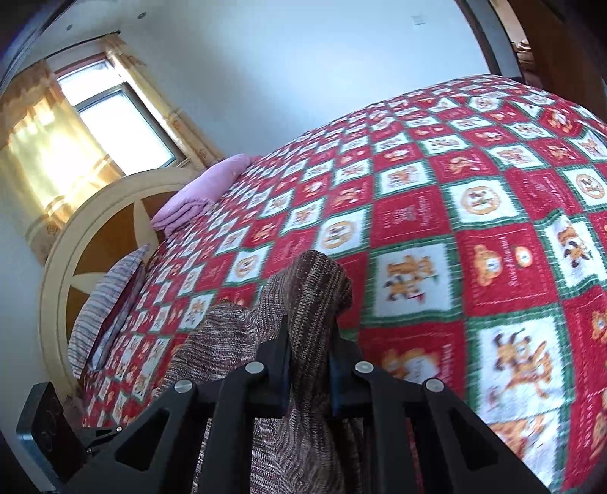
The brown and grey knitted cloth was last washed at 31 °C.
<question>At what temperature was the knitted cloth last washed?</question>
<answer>31 °C</answer>
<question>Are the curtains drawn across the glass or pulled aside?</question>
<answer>The curtains are pulled aside, leaving the glass uncovered.</answer>
<question>Is the quilt located at (474,213) further away from the camera than point (231,85)? Return a boolean.</question>
<answer>False</answer>
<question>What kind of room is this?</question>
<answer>A bedroom</answer>
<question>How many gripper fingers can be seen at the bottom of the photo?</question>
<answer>Two</answer>
<question>I'd like the distance from the camera to point (488,289). I need it in inches. A rough figure will do. Spell it out.</question>
<answer>Six inches.</answer>
